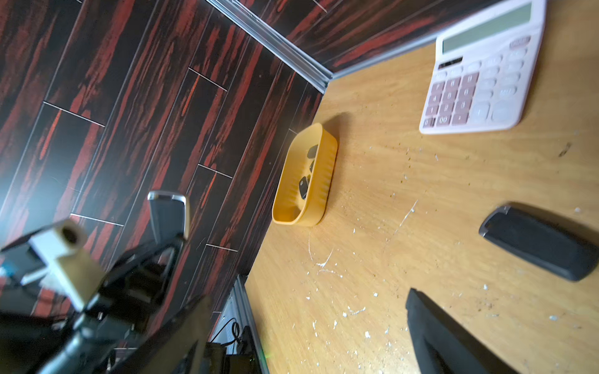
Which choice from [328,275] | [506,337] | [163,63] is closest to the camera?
[506,337]

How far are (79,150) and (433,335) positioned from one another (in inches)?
30.17

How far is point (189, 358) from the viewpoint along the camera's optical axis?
0.086 metres

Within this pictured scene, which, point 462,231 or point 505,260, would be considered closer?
point 505,260

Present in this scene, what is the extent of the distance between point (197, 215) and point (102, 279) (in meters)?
0.458

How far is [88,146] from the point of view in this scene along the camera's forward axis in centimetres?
52.9

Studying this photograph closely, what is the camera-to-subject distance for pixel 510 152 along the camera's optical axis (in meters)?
0.237

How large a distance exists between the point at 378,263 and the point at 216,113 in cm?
58.8

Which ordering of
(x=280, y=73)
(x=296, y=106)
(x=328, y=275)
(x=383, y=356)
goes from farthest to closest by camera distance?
(x=296, y=106), (x=280, y=73), (x=328, y=275), (x=383, y=356)

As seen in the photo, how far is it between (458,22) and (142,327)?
61.4 cm

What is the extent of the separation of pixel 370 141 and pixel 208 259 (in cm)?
63.2

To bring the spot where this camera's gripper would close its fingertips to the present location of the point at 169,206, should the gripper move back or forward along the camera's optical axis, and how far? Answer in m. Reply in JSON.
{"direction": "forward", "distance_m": 0.150}

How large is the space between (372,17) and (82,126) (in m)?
0.724

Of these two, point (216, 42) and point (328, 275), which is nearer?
point (328, 275)

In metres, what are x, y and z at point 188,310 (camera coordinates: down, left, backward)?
(0.048, 0.047, -0.086)

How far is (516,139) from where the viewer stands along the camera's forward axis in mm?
237

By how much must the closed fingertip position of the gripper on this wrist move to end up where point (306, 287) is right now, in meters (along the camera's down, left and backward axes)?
(0.154, -0.006, -0.353)

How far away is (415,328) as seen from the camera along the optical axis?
0.089 m

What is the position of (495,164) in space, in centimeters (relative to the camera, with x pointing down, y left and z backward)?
(-2.2, -22.5, -24.5)

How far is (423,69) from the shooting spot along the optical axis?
382 millimetres

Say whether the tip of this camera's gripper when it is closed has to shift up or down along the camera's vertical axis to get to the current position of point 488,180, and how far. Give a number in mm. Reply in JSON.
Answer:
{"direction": "up", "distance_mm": 56}

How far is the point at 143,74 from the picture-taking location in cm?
54.6

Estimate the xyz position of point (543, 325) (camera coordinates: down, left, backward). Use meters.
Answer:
(0.113, -0.206, -0.179)

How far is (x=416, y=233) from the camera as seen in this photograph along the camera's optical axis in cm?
29.5

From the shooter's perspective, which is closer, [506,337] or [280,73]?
[506,337]

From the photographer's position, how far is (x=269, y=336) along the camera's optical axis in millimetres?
499

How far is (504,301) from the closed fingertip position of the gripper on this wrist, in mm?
229
